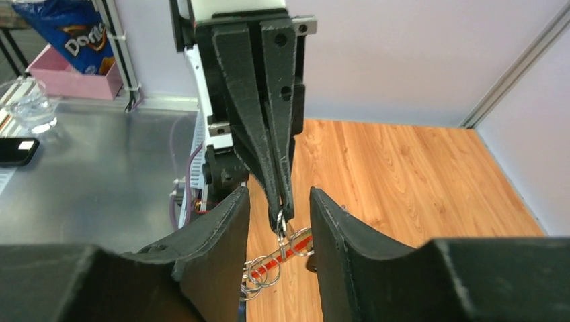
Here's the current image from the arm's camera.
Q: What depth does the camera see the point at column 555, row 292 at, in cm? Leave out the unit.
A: 3.0
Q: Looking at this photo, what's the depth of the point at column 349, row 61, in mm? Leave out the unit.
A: 744
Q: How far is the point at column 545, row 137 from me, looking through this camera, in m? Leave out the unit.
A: 0.709
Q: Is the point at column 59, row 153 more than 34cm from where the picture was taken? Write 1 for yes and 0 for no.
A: 1
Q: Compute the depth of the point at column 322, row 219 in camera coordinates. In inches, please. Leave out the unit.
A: 4.0
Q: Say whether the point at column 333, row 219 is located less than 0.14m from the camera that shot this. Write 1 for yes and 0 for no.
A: 1
